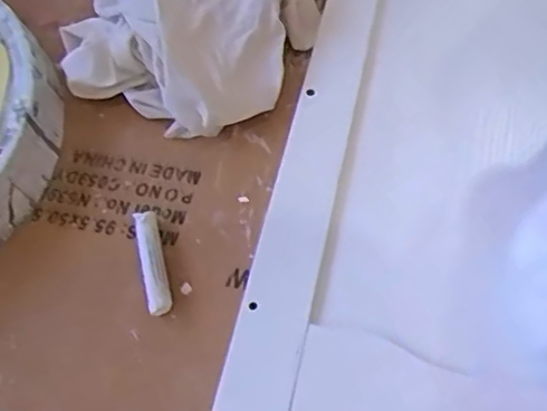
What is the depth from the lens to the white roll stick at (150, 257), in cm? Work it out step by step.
Opposite edges: (144, 211), (161, 315)
Physical span across the view ≈ 6.3 cm
Span in pixels = √((161 − 144)² + (315 − 211)²) = 105 px
Focal length ≈ 630 px
Distance = focal length × physical span / span in pixels = 630 × 6.3 / 105 = 37.8 cm
